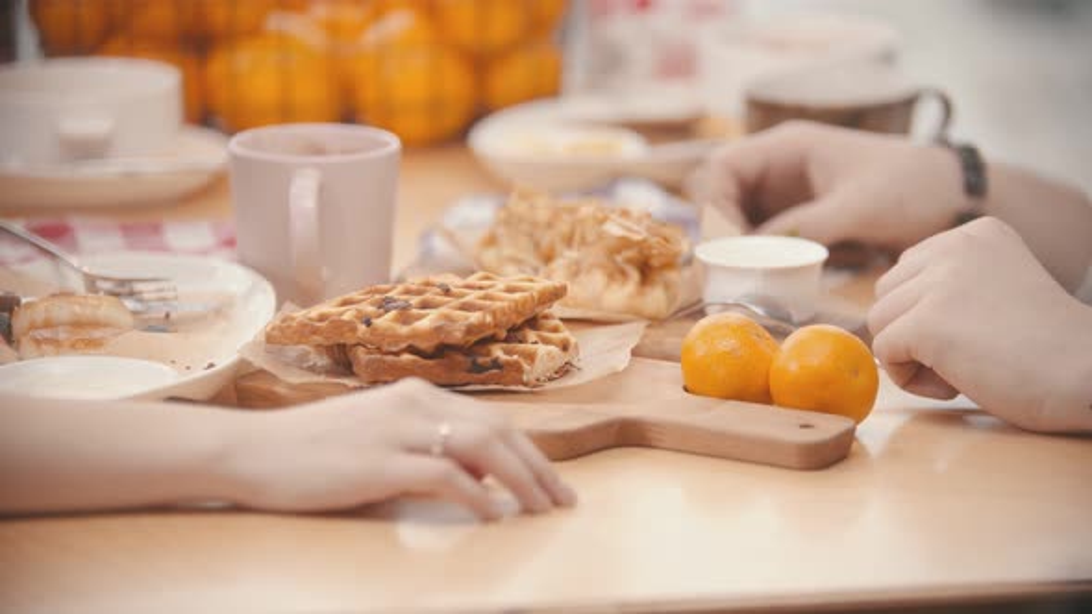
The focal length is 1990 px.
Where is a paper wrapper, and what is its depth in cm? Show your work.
Position in the image: (324, 370)
Endpoints: (247, 359), (635, 344)
Size in the image = √((635 − 247)² + (359 − 344)²) = 388 px
True size ≈ 20.7 cm
Distance = focal length × true size ÷ size in the image = 1990 × 20.7 ÷ 388 = 106.2 cm
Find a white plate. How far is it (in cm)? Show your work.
Position in the image: (574, 150)
Endpoints: (467, 139), (698, 161)
Size in the image = √((698 − 467)² + (161 − 139)²) = 232 px
True size ≈ 17.6 cm
Distance = focal length × true size ÷ size in the image = 1990 × 17.6 ÷ 232 = 151.0 cm
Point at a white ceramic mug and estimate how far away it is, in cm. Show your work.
Position in the image: (315, 206)
Endpoints: (300, 124), (330, 296)
Size in the image = √((330 − 300)² + (296 − 124)²) = 175 px
True size ≈ 10.0 cm
Distance = focal length × true size ÷ size in the image = 1990 × 10.0 ÷ 175 = 113.7 cm
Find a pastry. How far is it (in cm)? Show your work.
Position in the image: (439, 330)
Endpoints: (265, 333), (572, 337)
Size in the image = √((572 − 265)² + (337 − 333)²) = 307 px
True size ≈ 15.8 cm
Distance = focal length × true size ÷ size in the image = 1990 × 15.8 ÷ 307 = 102.4 cm
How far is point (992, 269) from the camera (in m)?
1.020
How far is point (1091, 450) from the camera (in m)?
0.988
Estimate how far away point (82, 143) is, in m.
1.394
